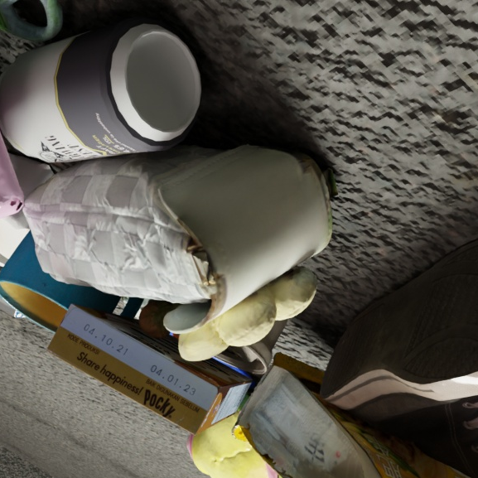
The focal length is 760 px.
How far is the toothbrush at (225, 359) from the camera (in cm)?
70.3
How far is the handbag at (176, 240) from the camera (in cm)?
45.2
